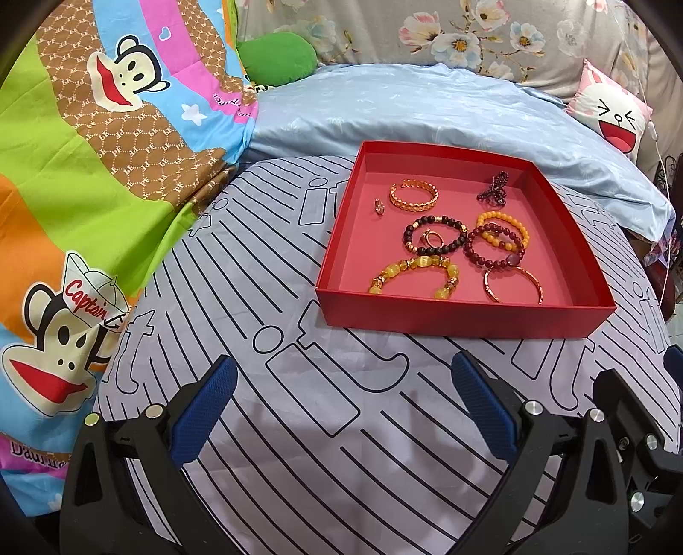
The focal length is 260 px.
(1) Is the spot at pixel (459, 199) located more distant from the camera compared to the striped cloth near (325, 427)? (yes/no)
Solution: yes
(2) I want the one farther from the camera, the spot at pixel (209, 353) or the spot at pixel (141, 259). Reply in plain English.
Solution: That would be the spot at pixel (141, 259).
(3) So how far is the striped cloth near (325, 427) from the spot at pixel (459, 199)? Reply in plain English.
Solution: About 28.5 cm.
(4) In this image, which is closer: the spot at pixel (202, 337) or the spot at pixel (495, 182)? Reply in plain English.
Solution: the spot at pixel (202, 337)
